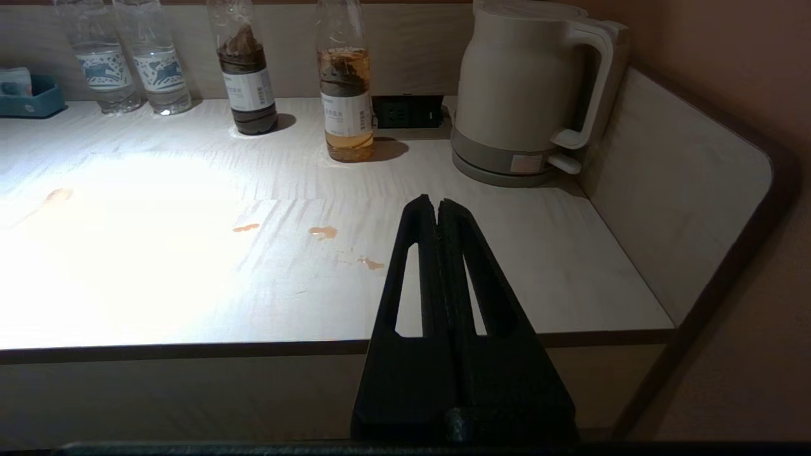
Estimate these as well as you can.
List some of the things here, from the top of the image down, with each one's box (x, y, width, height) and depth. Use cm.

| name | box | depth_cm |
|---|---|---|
| clear plastic water bottle | [113, 0, 78, 115] | 58.7 |
| clear plastic water bottle | [54, 0, 87, 113] | 59.9 |
| bottle with amber liquid | [316, 0, 57, 162] | 46.2 |
| beige electric kettle | [451, 0, 178, 187] | 41.6 |
| bottle with dark contents | [207, 0, 71, 135] | 53.7 |
| blue tray | [0, 75, 67, 43] | 64.6 |
| black power socket | [372, 95, 72, 34] | 61.3 |

